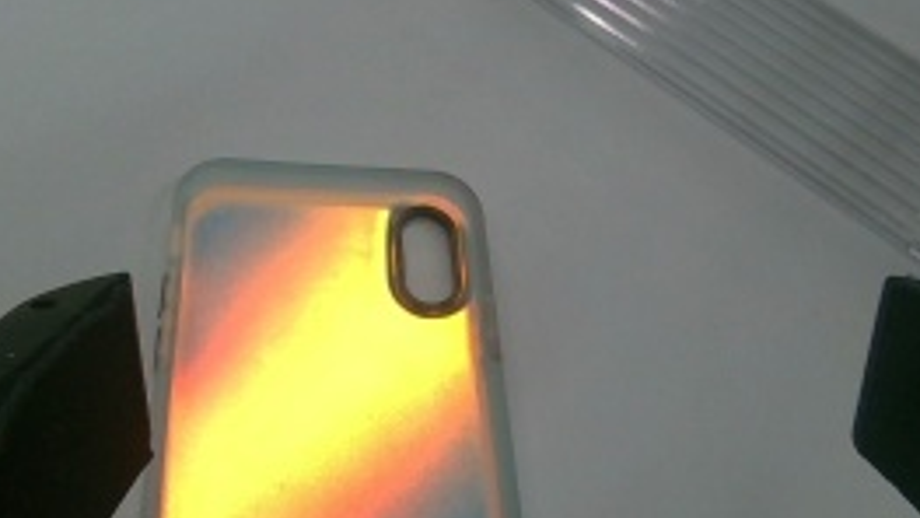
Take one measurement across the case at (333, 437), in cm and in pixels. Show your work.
True span ≈ 7.4 cm
Endpoints: (166, 437), (508, 437)
Span in the image = 508 - 166 = 342 px
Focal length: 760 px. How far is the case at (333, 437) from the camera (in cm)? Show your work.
Distance = focal length * true span / span in the image = 760 * 7.4 / 342 = 16.4 cm
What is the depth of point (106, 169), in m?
0.186
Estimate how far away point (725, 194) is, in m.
0.224
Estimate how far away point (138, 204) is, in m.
0.183
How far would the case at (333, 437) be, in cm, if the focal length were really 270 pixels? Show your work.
Distance = focal length * true span / span in the image = 270 * 7.4 / 342 = 5.8 cm
